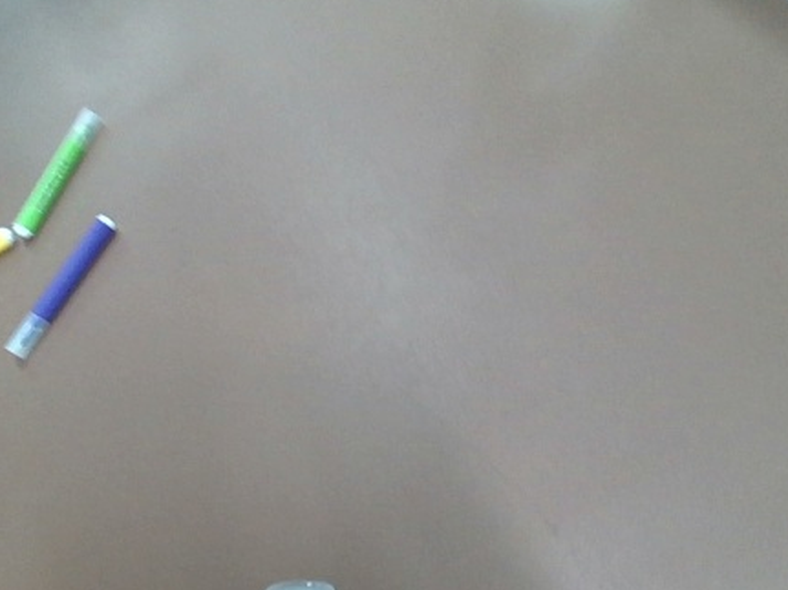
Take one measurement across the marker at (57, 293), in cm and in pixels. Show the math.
True size ≈ 13.1 cm
Opposite edges: (14, 354), (110, 220)
Apparent size = sqrt((110 - 14)^2 + (354 - 220)^2) = 165 px
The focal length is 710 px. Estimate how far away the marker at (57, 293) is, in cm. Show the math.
Distance = focal length * true size / apparent size = 710 * 13.1 / 165 = 56.4 cm
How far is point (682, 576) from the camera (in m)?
0.349
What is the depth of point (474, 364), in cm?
43.0
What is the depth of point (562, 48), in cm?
50.7
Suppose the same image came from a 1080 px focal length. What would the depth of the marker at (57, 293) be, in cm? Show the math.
Distance = focal length * true size / apparent size = 1080 * 13.1 / 165 = 85.7 cm
